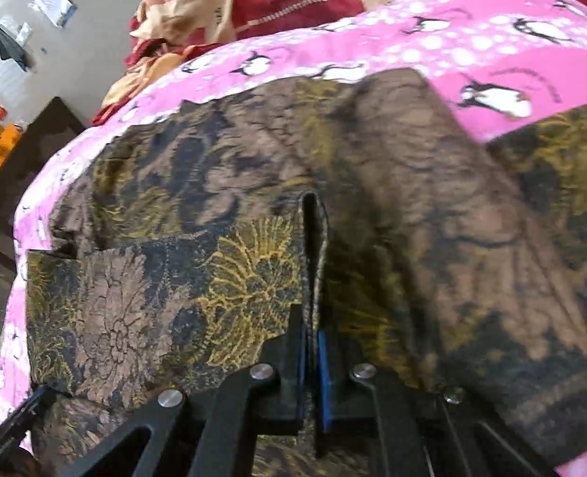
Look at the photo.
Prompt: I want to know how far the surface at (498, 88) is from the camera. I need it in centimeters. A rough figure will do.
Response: 13 centimeters

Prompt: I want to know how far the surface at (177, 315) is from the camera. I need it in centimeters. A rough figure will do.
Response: 14 centimeters

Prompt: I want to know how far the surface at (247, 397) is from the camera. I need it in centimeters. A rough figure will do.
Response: 7 centimeters

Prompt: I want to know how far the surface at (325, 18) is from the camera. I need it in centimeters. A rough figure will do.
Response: 44 centimeters

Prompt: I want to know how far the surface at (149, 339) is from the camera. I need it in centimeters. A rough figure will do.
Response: 14 centimeters

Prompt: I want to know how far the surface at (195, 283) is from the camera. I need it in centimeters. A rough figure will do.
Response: 15 centimeters

